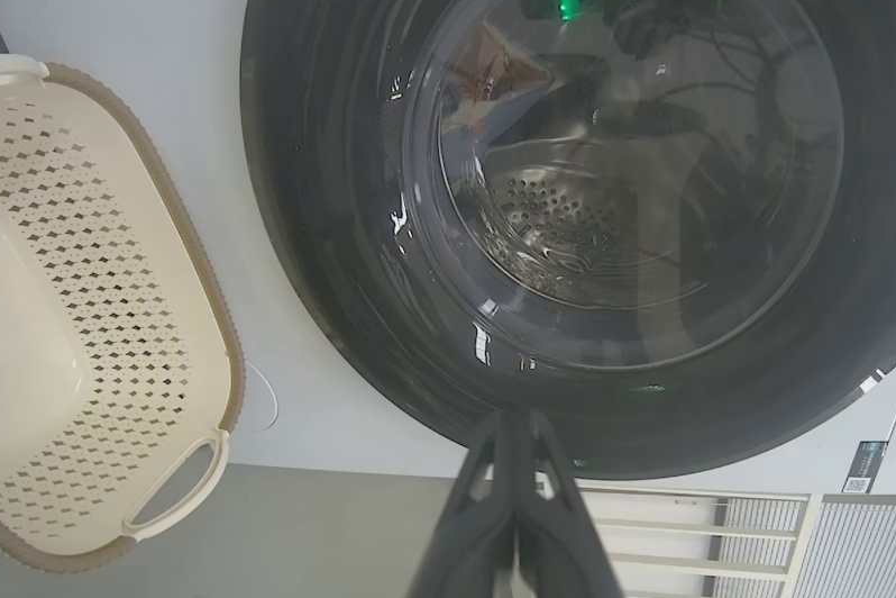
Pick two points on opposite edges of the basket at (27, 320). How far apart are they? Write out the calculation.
Real span ≈ 27.3 cm
Edges: (27, 59), (27, 563)
Apparent span = 563 - 59 = 504 px
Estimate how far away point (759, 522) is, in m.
0.56
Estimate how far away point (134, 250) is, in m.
0.39
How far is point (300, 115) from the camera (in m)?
0.32
